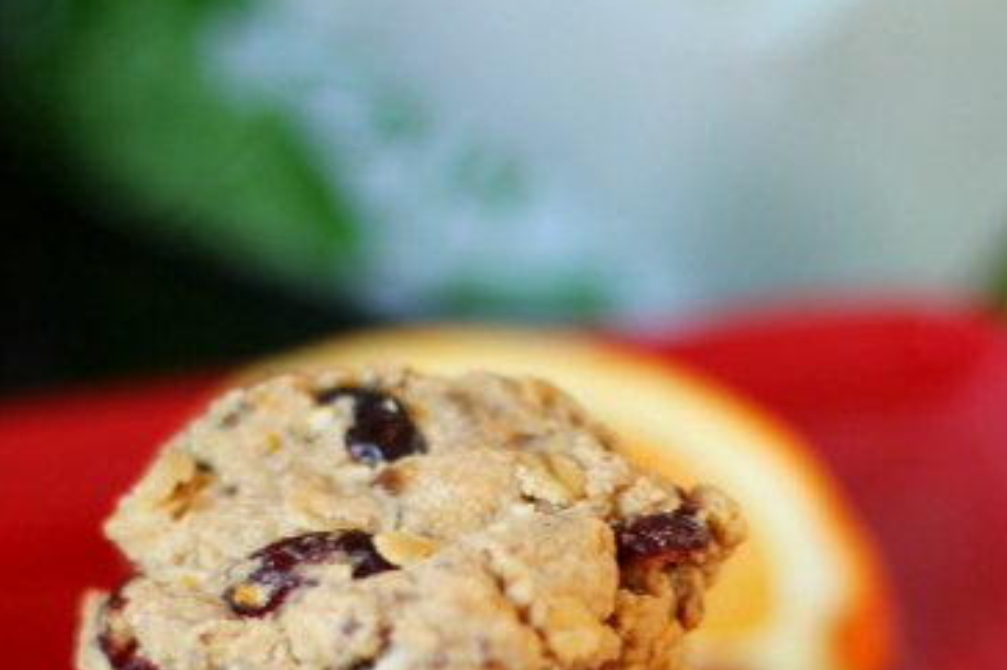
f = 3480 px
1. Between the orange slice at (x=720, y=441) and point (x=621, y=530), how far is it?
approx 94 mm
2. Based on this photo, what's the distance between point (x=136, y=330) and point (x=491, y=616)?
roughly 237 mm
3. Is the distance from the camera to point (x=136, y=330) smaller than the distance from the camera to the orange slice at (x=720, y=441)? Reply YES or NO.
NO
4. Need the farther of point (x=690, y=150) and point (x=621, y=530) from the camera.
Point (x=690, y=150) is the more distant one.
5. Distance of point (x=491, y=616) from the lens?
Its depth is about 248 mm.
